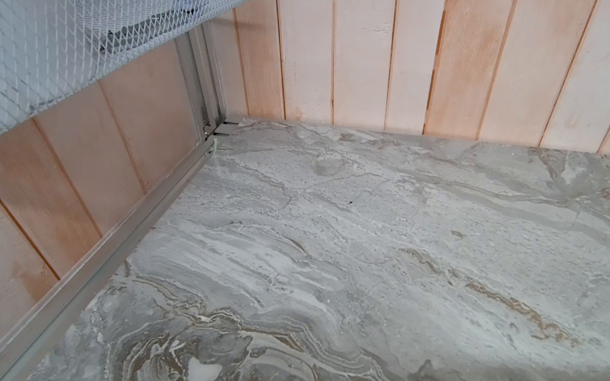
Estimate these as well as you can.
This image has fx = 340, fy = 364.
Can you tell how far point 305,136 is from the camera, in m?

The depth is 0.409m.

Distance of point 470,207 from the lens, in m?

0.293m or so.

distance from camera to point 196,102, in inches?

Estimated at 16.7in.

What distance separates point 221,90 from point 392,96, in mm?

About 216mm apart.

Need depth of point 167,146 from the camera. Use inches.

About 15.0in.

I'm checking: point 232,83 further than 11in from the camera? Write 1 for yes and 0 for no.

1

